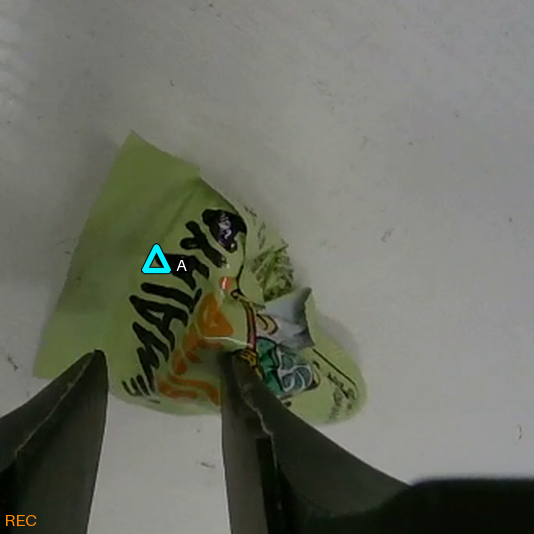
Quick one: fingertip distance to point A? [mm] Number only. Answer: 27
